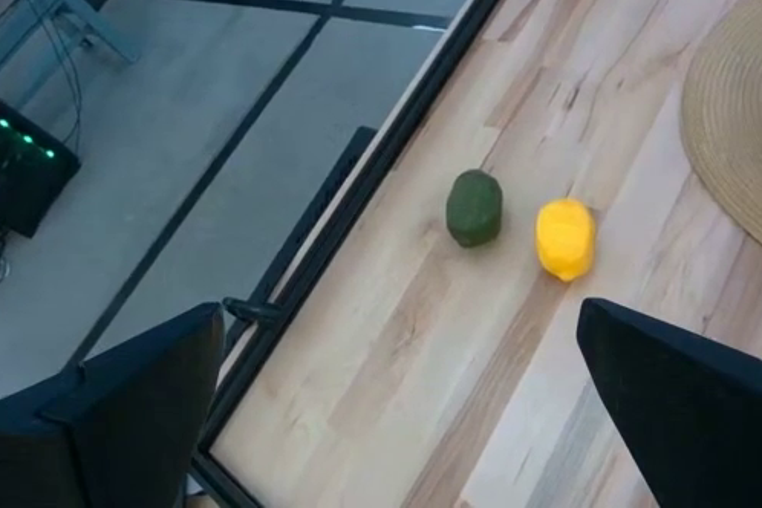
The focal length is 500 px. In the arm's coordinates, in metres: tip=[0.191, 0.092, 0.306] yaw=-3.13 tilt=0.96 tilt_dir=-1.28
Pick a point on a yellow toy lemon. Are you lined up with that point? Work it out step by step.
Yellow toy lemon: pixel (566, 224)
Where the gripper would land if it went straight down: (533, 479)
Gap right in the image: about 0.064 m
Gap up in the image: about 0.181 m
Image right, in the arm's axes = (cos(yaw), sin(yaw)) = (cos(-3.13), sin(-3.13)) = (-1.000, -0.012)
Image up, in the arm's axes = (-sin(yaw), cos(yaw)) = (0.012, -1.000)
Move = gap right * image right + gap up * image up = 0.064 * (-1.000, -0.012) + 0.181 * (0.012, -1.000) = (-0.062, -0.182) m
Goal = tip + move = (0.191, 0.092) + (-0.062, -0.182) = (0.129, -0.090) m
Length of the move = sqrt((-0.062)^2 + (-0.182)^2) = 0.192 m
Lined up (within 0.02 m)? 0.192 >= 0.02, so no
